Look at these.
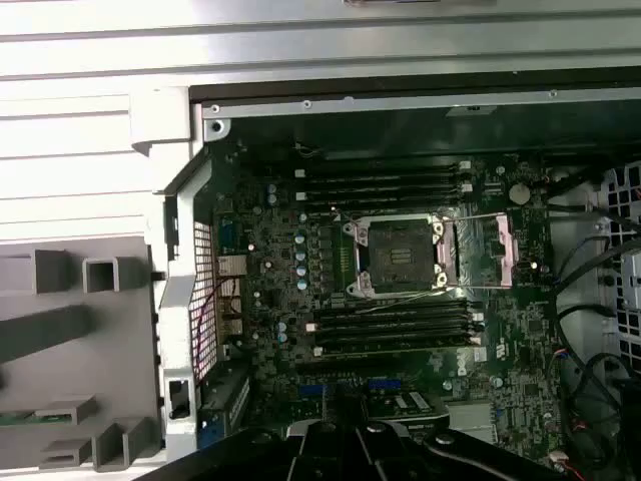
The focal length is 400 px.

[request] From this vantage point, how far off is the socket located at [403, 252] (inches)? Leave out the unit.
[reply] 14.3
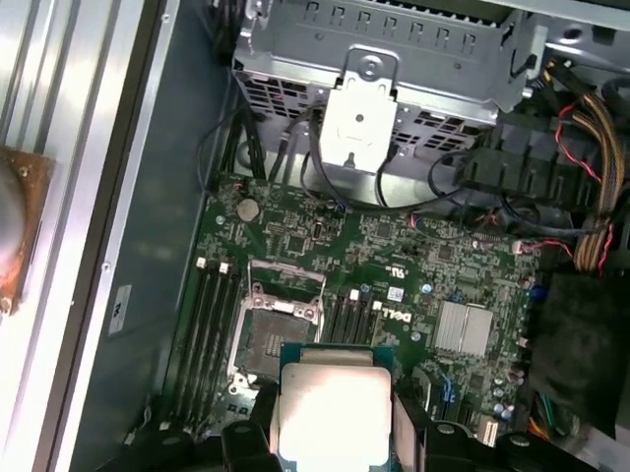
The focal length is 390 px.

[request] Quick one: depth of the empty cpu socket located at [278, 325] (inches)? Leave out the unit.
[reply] 13.8
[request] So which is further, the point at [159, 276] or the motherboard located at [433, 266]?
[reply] motherboard located at [433, 266]
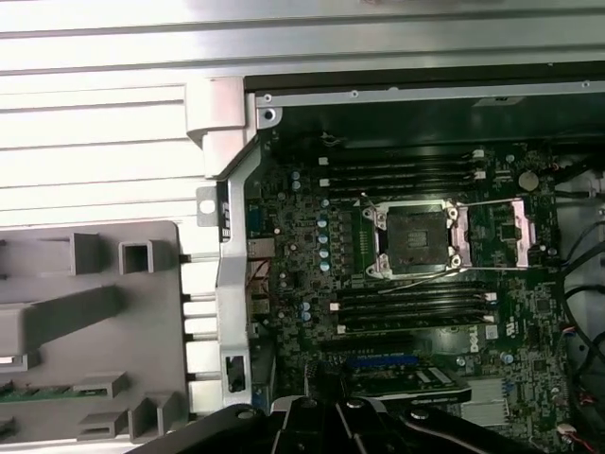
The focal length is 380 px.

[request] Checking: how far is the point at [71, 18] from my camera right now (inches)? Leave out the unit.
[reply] 15.0
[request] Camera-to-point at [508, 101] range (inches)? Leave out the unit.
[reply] 9.0
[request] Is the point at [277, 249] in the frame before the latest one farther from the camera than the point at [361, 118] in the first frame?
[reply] yep
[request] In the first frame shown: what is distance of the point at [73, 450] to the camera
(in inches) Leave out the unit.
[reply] 13.5
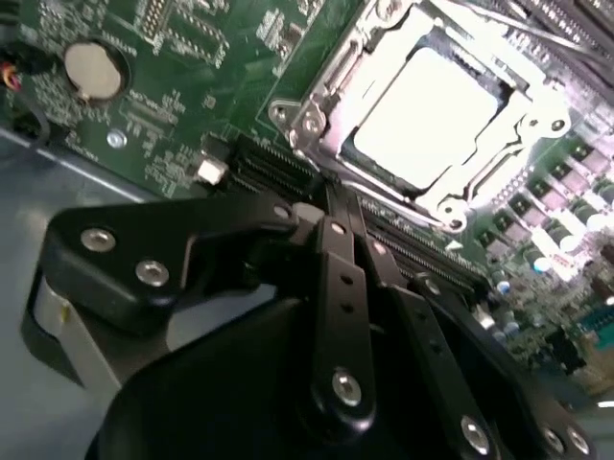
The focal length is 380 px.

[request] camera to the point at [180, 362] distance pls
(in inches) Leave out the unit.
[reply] 2.5
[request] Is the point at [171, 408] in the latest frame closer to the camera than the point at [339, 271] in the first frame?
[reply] yep
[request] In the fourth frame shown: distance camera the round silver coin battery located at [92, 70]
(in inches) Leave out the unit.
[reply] 5.5
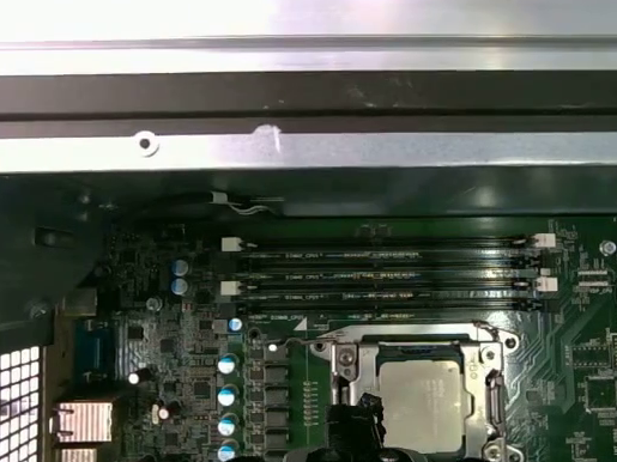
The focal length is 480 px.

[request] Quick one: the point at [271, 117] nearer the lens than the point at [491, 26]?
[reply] yep
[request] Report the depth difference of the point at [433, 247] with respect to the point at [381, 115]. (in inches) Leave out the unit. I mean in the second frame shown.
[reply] 3.1
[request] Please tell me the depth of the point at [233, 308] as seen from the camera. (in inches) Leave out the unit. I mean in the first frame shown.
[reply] 13.6
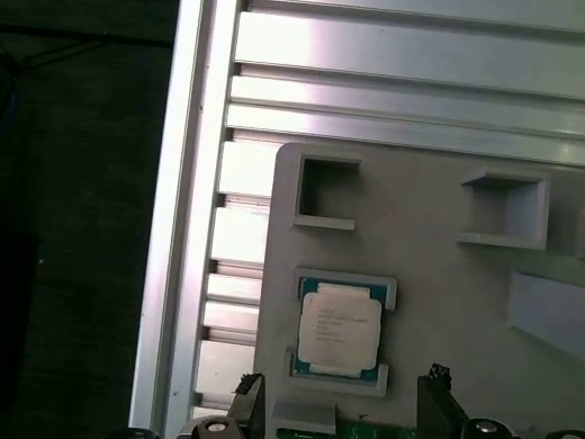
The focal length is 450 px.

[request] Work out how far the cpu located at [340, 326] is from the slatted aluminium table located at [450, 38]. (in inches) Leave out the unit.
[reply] 7.1
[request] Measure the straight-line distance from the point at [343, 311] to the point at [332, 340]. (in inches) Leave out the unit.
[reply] 0.7
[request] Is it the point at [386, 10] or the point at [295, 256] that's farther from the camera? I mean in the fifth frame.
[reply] point at [386, 10]
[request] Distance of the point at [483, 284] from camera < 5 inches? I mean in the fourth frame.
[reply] nope
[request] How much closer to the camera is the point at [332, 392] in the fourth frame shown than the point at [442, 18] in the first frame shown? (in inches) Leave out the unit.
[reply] 13.0
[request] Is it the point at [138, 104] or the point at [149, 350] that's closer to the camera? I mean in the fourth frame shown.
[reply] point at [149, 350]
